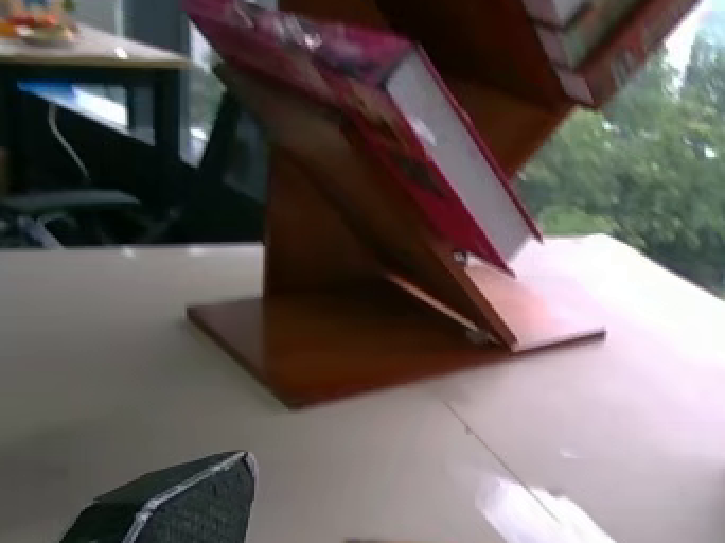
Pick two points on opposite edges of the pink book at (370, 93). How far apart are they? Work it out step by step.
Actual span ~ 18.7 cm
Edges: (265, 8), (537, 228)
Span in the image = sqrt((537 - 265)**2 + (228 - 8)**2) = 350 px
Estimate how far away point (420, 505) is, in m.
0.419
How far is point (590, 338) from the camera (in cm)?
66.0
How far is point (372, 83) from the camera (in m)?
0.379
